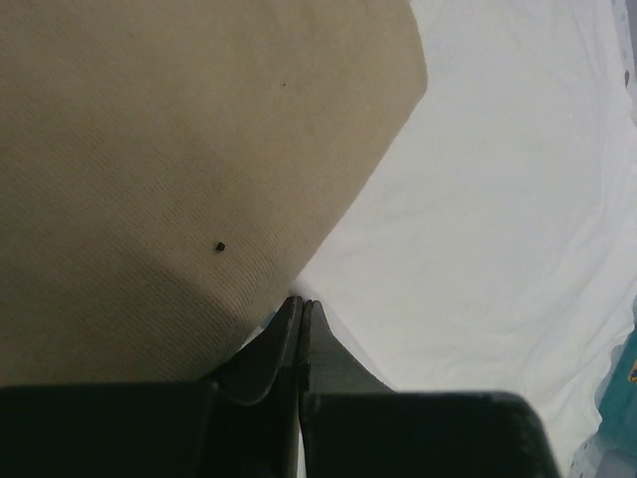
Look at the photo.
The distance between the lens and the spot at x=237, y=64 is 7.7 cm.
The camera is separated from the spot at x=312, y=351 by 9.2 cm.
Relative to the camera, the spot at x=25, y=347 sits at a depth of 6.3 cm.
